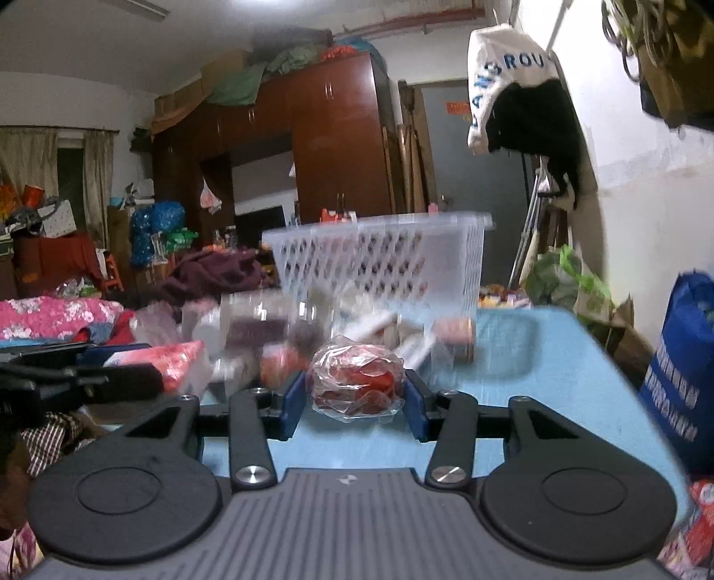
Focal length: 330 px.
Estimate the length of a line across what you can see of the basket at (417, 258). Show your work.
Actual size ≈ 9.0 cm
Opposite edges: (377, 217), (377, 298)
Apparent size = 298 − 217 = 81 px
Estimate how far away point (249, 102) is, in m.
2.628
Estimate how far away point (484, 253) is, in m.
2.607
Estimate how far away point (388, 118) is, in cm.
252.8
